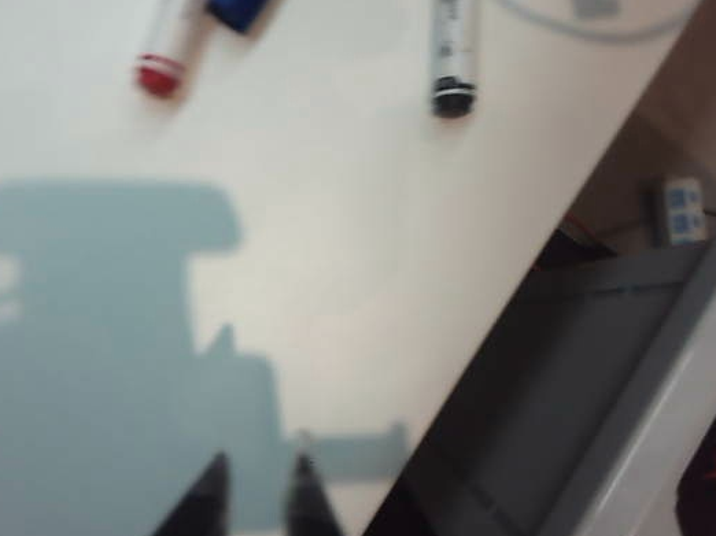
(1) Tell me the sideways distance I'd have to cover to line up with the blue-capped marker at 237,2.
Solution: left 2.2 centimeters
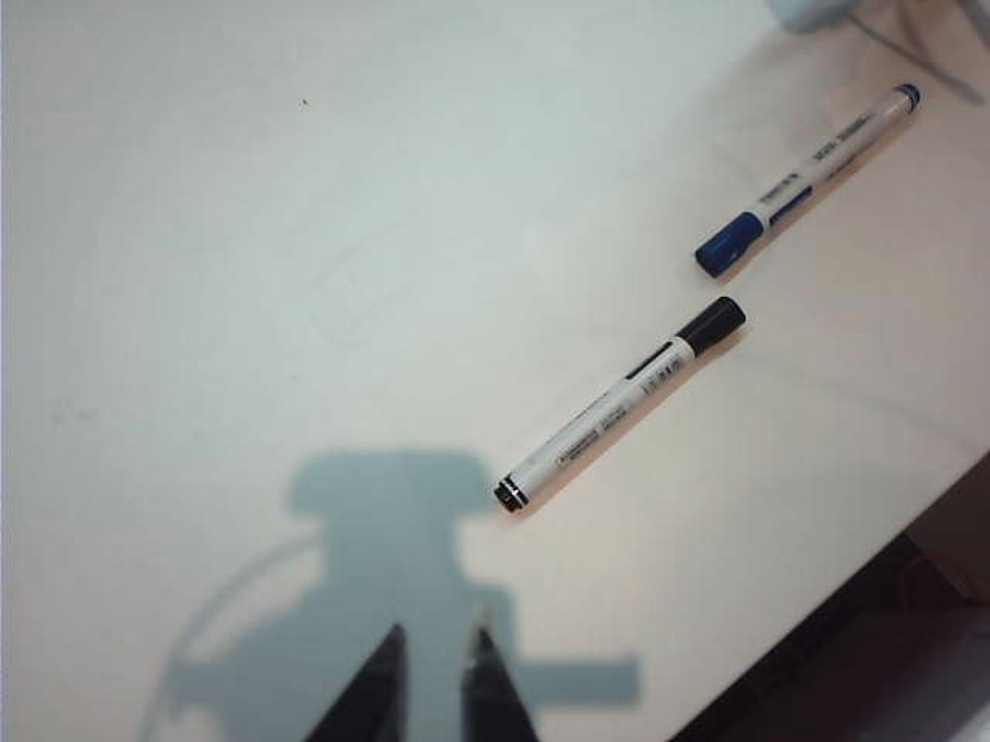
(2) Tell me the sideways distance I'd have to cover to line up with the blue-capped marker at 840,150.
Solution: right 17.0 centimeters
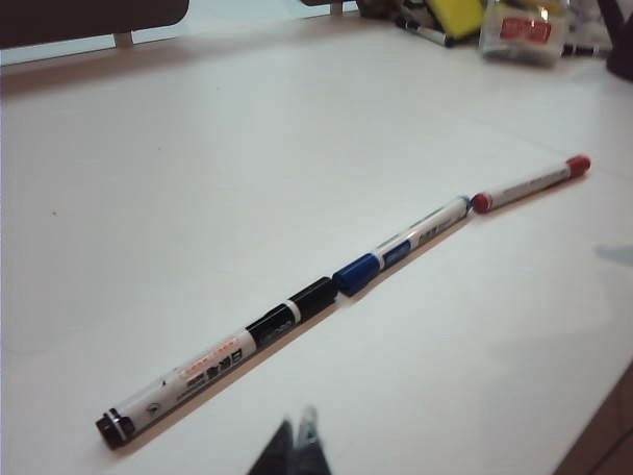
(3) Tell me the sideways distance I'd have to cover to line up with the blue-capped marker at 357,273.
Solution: right 1.7 centimeters
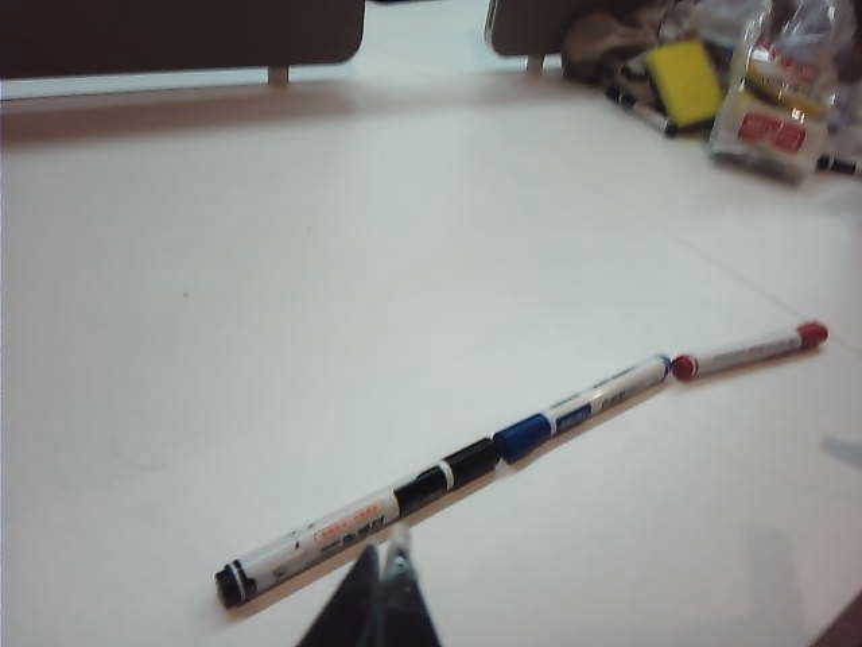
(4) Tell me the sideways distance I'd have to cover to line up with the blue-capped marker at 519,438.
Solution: right 4.8 centimeters
